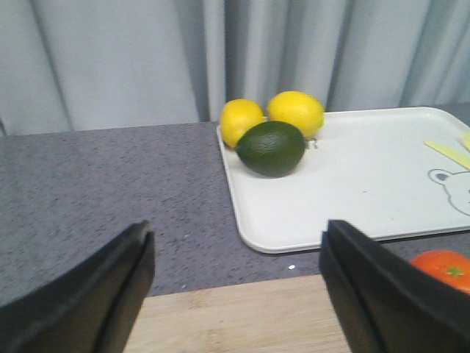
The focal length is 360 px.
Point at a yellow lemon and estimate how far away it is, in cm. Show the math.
Pixel: (296, 108)
Edge pixels: (272, 98), (322, 123)
Size in the image = sqrt((322 - 272)^2 + (123 - 98)^2) = 56 px
Actual size ≈ 8.0 cm
Distance = focal length * actual size / size in the image = 360 * 8.0 / 56 = 51.4 cm
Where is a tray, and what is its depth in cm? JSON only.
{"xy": [369, 174], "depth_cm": 46.3}
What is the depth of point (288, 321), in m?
0.279
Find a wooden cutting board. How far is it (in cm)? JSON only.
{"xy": [280, 315], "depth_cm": 28.3}
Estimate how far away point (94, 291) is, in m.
0.076
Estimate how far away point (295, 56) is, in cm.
58.6
